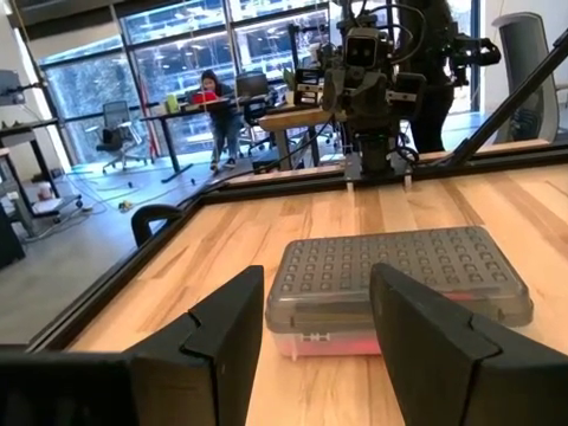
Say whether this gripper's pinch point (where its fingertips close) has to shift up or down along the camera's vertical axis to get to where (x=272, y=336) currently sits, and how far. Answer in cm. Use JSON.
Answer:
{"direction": "down", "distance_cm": 9.9}

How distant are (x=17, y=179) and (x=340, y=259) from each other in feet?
12.75

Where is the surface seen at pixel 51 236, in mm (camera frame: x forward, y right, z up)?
(3382, -2064, -205)

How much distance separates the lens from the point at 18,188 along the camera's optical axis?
3341mm

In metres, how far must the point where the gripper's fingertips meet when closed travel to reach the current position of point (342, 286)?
0.22

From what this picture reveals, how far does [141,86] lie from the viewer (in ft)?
14.86

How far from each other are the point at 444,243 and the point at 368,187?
1.236 feet

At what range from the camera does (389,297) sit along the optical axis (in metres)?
0.09

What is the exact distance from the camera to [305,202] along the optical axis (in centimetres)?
70.9

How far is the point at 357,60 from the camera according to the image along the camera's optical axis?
0.56 metres

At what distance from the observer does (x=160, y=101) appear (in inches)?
179.54

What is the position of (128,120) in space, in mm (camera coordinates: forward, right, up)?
(4630, -1878, 1121)

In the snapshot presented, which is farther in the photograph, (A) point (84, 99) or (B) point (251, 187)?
(A) point (84, 99)

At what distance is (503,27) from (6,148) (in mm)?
3751

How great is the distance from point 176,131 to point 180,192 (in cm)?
120.4

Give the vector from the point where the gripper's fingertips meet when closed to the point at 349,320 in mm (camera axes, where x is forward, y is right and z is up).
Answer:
(196, 42, -65)

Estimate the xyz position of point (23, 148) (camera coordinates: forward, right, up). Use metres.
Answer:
(3.818, -2.613, 0.646)

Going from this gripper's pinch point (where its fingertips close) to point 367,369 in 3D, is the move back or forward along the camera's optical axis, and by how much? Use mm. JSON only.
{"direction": "forward", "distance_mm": 203}

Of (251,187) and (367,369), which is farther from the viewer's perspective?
(251,187)

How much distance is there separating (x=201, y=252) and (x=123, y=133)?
452.1 centimetres

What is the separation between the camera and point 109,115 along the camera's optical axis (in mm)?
4554

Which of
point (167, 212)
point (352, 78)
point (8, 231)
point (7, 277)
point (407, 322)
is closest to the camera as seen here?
point (407, 322)

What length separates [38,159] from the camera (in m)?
3.77

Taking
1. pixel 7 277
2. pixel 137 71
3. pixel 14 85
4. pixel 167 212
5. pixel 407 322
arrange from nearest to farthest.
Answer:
1. pixel 407 322
2. pixel 167 212
3. pixel 7 277
4. pixel 14 85
5. pixel 137 71

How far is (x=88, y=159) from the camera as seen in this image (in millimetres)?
4867

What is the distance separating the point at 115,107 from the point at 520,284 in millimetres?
4957

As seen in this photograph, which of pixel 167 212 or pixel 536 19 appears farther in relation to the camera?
pixel 536 19
